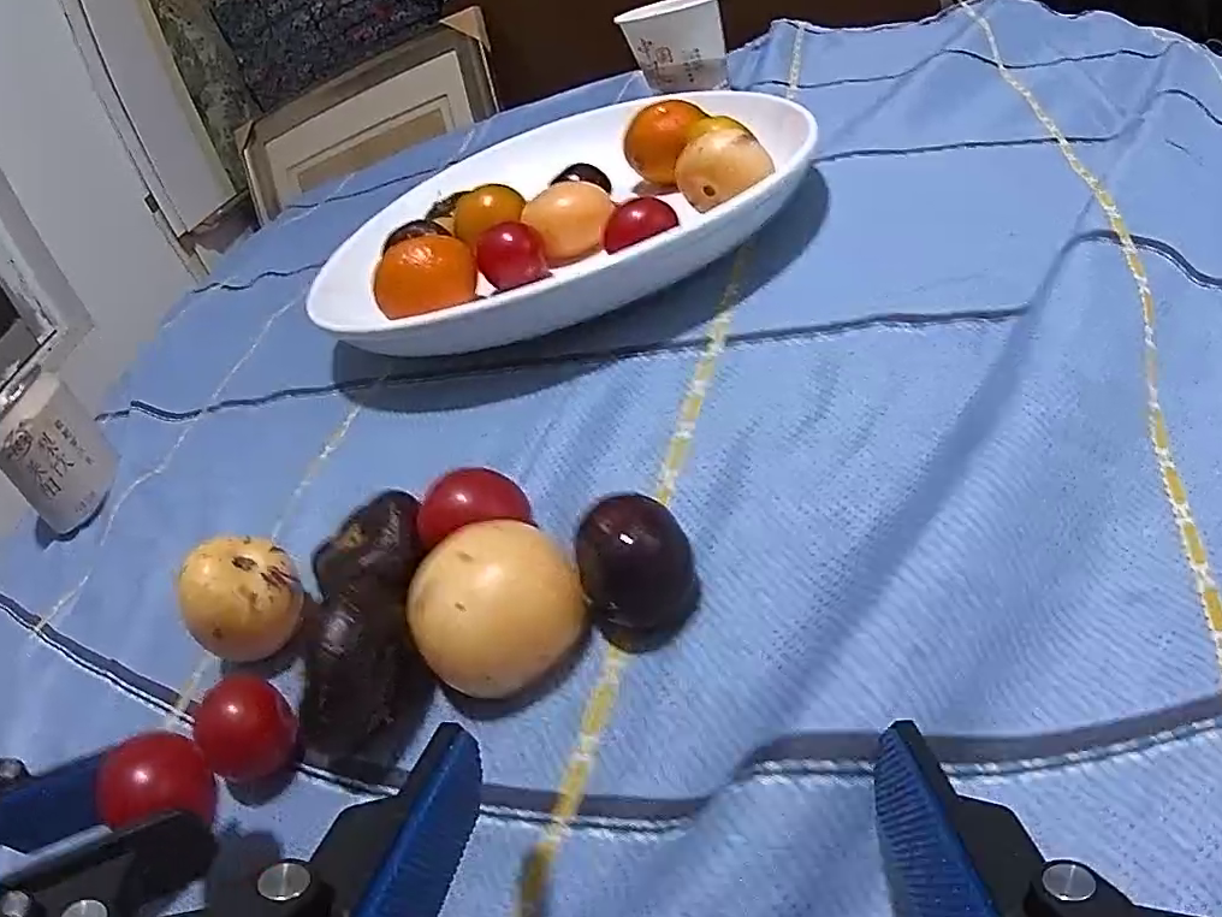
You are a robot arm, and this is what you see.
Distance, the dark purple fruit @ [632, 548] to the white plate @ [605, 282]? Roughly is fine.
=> The real-world distance between the dark purple fruit @ [632, 548] and the white plate @ [605, 282] is approximately 5in.
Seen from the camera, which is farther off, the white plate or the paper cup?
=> Comparing how far the white plate and the paper cup are from the camera, the farther is the paper cup.
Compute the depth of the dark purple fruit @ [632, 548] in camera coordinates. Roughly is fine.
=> The distance from the camera to the dark purple fruit @ [632, 548] is 6in.
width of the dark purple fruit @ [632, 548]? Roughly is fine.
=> For the dark purple fruit @ [632, 548], the width is 1in.
